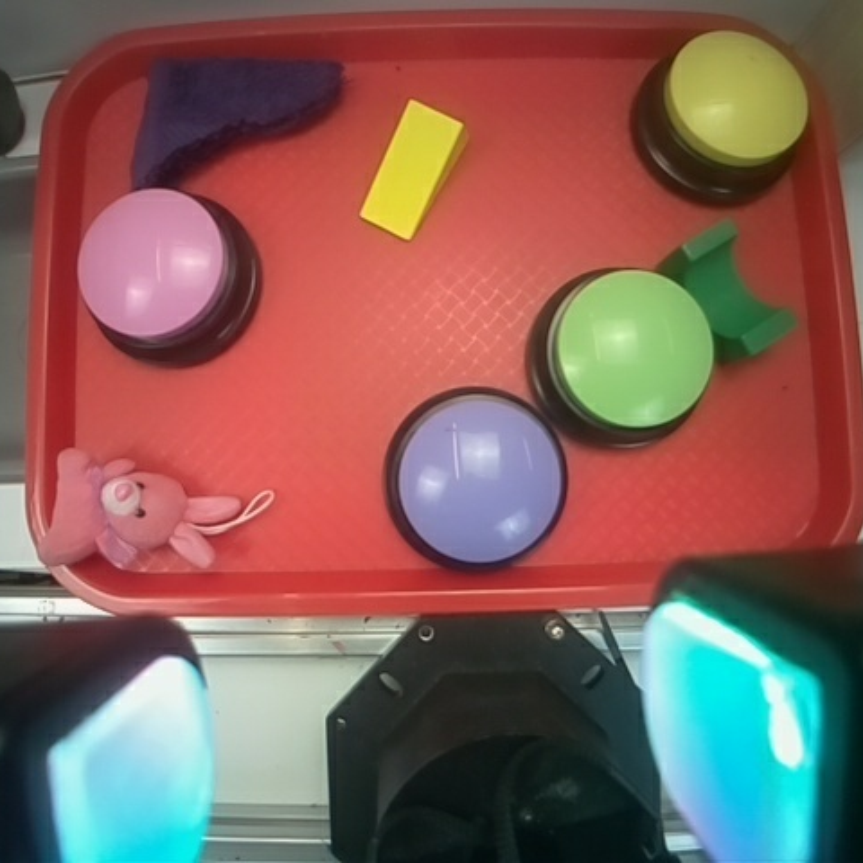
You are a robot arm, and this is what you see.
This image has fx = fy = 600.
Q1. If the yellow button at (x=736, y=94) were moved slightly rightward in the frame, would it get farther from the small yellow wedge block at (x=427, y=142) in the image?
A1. yes

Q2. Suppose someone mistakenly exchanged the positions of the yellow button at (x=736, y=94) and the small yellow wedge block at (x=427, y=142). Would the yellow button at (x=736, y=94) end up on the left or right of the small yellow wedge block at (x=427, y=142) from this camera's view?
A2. left

